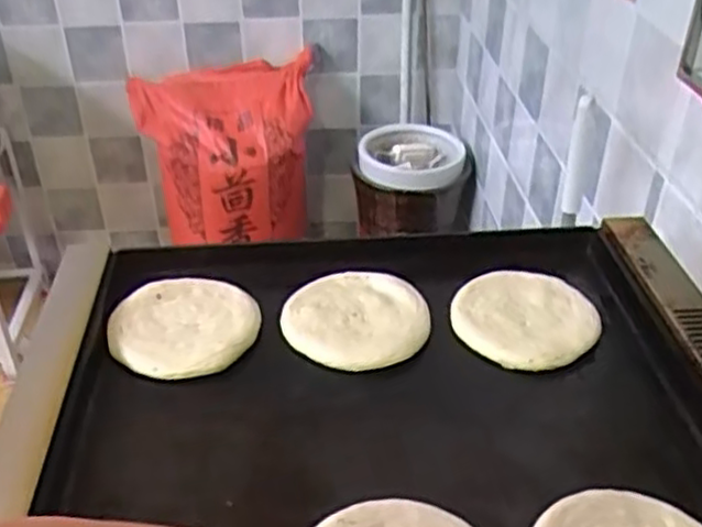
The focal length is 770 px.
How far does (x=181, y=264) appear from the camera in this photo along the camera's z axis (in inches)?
29.02

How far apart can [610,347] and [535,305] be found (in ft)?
0.241

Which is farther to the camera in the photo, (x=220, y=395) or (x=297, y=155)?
(x=297, y=155)

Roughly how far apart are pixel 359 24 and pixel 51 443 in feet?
5.763

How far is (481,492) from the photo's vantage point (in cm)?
52.3

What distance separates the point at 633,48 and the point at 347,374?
702 millimetres

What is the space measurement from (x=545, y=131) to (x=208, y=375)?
1.028 metres

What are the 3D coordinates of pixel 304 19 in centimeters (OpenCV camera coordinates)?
(-11.7, -61.0, 197.1)

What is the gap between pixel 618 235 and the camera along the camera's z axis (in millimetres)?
771

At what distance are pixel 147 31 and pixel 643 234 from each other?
1.522 metres

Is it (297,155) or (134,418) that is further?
(297,155)

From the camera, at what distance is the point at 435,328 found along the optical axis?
0.686 meters

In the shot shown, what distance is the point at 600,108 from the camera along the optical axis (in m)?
1.105

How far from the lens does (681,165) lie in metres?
0.931

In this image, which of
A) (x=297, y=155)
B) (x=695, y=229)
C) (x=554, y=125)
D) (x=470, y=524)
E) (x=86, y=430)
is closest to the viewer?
(x=470, y=524)

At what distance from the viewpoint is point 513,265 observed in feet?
2.496

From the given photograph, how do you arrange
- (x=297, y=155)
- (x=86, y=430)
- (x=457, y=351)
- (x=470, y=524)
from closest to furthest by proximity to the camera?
1. (x=470, y=524)
2. (x=86, y=430)
3. (x=457, y=351)
4. (x=297, y=155)

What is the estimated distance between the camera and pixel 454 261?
78.0cm

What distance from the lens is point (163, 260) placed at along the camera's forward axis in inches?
28.92

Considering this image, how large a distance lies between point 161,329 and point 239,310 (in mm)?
70

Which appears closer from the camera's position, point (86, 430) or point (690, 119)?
point (86, 430)

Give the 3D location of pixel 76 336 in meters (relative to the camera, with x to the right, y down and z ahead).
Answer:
(-0.234, 0.062, 0.653)

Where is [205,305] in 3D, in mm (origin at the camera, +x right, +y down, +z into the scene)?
(-131, 38, 695)
